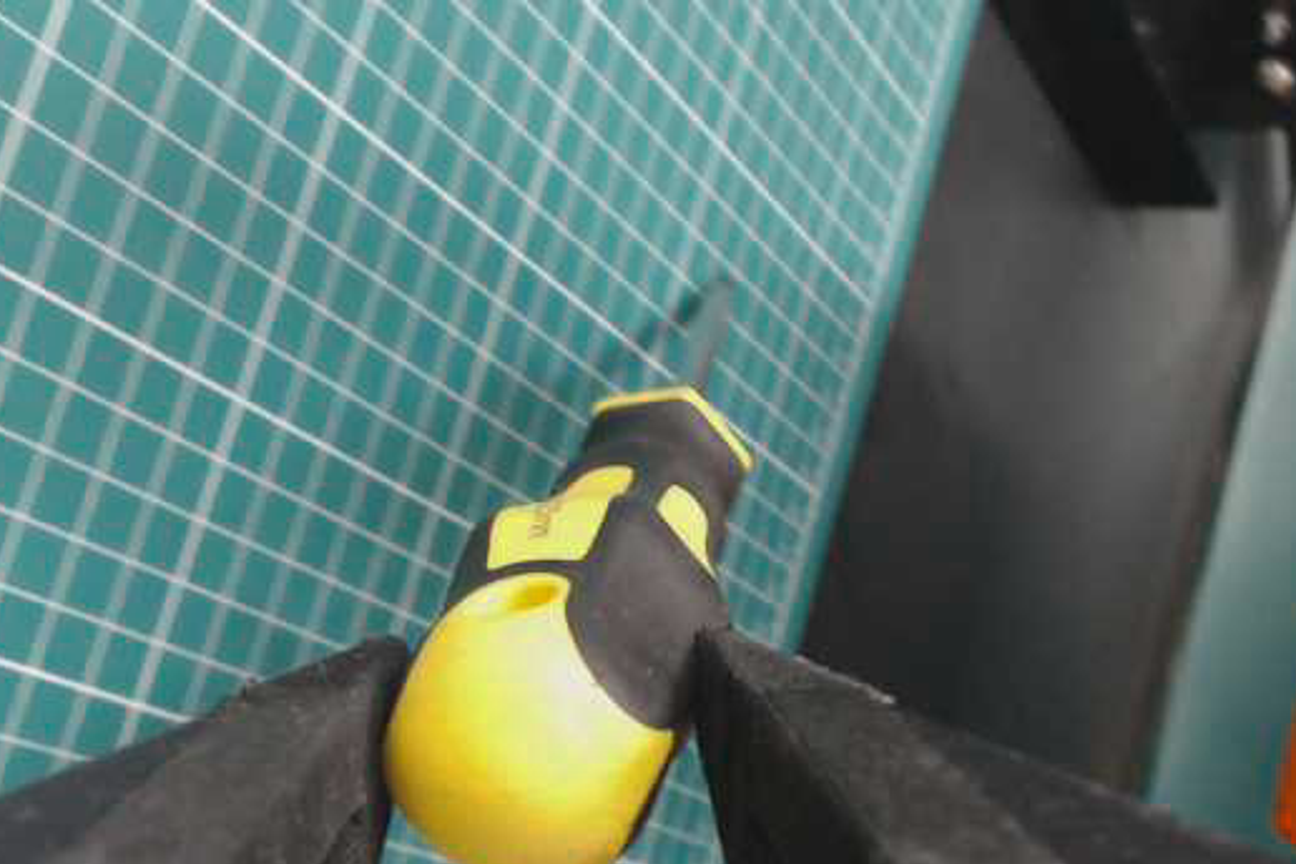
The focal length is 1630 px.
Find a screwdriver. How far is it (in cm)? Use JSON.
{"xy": [581, 629], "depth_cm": 14.0}
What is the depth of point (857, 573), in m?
0.407
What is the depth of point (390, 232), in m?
0.266
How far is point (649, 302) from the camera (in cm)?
32.2
